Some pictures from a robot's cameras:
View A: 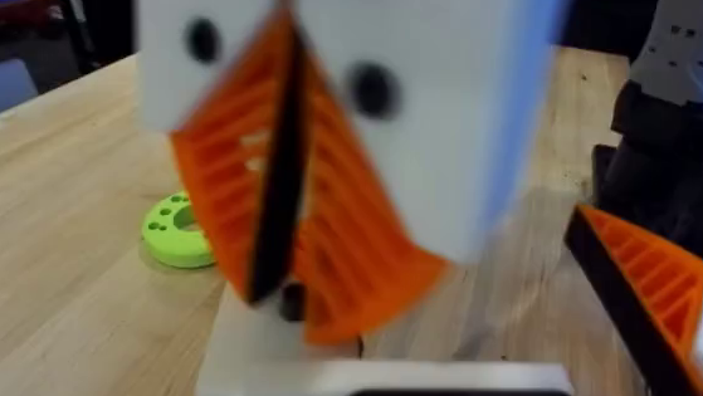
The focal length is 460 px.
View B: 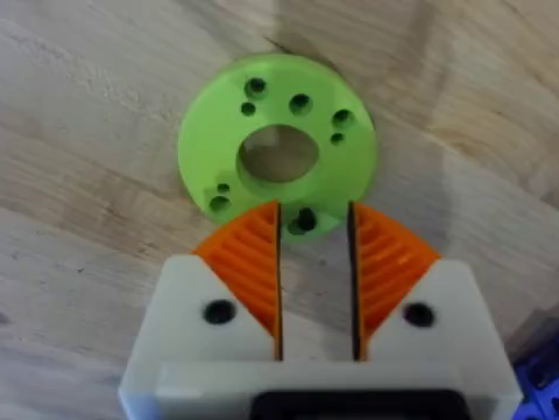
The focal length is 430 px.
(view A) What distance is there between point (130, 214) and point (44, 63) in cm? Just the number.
263.2

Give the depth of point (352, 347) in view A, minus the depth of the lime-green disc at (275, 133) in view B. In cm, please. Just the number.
-7.7

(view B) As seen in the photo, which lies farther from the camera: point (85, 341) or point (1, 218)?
point (85, 341)

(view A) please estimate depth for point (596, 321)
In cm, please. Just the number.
35.5

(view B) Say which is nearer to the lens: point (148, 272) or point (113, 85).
point (113, 85)

